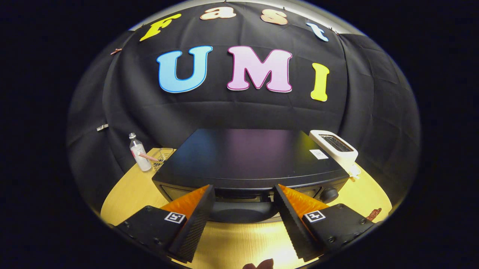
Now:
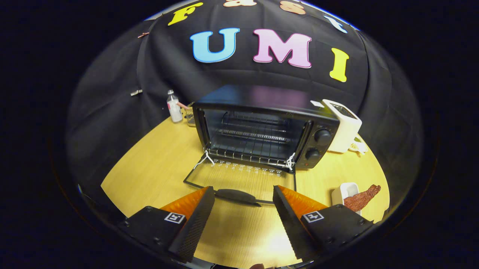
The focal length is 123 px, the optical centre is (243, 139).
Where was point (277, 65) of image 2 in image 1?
[254, 92]
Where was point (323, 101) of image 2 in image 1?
[311, 133]
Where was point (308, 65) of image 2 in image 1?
[288, 89]
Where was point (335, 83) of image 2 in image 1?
[316, 104]
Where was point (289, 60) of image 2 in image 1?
[268, 85]
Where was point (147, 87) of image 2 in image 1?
[113, 121]
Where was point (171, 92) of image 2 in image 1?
[133, 135]
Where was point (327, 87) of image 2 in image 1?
[308, 111]
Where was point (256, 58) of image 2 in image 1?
[230, 85]
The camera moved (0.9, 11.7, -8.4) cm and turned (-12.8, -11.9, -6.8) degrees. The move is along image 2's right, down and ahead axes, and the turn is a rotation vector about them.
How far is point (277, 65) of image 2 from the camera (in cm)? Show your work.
Same point in image 1: (254, 92)
Lens distortion: too large to triangulate
Depth ≈ 57.6 cm
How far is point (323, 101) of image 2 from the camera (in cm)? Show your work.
Same point in image 1: (311, 133)
Lens distortion: too large to triangulate
Depth ≈ 41.9 cm
